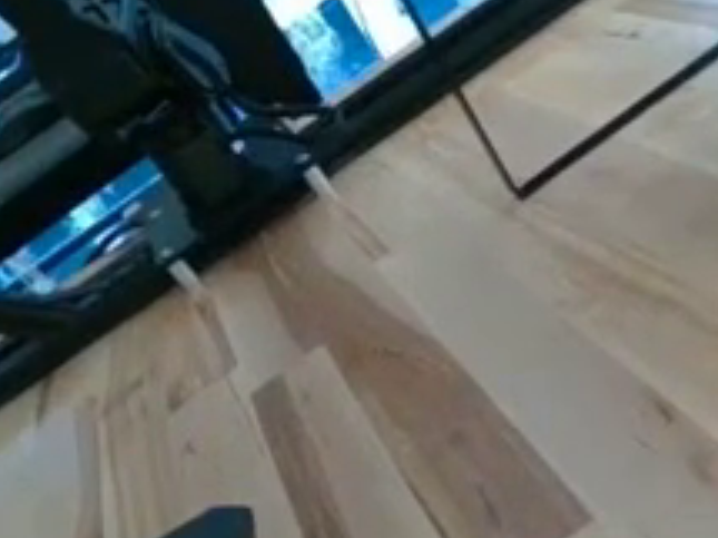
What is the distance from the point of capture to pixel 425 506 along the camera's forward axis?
1.239 ft

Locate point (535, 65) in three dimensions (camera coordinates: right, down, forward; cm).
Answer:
(11.3, -12.8, 69.4)

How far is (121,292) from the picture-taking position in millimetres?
744

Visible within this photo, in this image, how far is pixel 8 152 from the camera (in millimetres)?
1170

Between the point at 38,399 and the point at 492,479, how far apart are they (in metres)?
0.428

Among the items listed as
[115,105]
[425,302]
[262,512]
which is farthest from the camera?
[115,105]

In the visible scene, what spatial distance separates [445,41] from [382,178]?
14.9cm

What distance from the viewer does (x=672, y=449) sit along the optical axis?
329mm

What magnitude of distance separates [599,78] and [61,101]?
1.062 feet

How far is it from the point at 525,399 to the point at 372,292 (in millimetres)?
168

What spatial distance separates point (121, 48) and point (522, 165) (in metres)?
0.258

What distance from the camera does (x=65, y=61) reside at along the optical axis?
2.203 ft

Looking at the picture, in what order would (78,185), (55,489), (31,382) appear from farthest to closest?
1. (78,185)
2. (31,382)
3. (55,489)

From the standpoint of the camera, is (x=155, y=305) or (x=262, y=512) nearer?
(x=262, y=512)

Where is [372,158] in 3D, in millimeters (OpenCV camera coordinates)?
(10, -72, 730)

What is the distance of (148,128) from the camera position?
723mm

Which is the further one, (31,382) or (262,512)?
(31,382)

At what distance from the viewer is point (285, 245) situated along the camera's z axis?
2.235 feet

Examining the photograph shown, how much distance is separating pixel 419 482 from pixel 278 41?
2.656ft

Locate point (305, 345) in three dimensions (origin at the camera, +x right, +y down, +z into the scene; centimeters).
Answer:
(-2.6, 3.9, 54.4)

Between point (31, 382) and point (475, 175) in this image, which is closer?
point (475, 175)

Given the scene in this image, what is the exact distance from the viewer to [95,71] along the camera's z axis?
67.8cm

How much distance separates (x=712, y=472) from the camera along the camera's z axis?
0.310 meters
